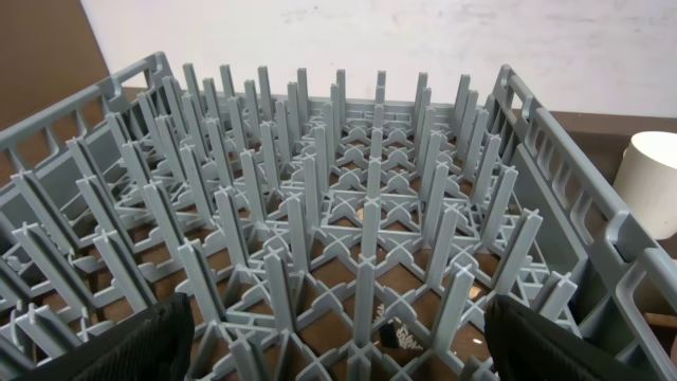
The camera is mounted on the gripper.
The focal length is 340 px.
Input: Is the white cup at 645,184 to your left, gripper-wise?
(A) No (B) Yes
Output: A
Input: How far away does the white cup at 645,184 sit from the point where this was shot?
(A) 29.5 centimeters (B) 62.6 centimeters (C) 13.9 centimeters
Output: A
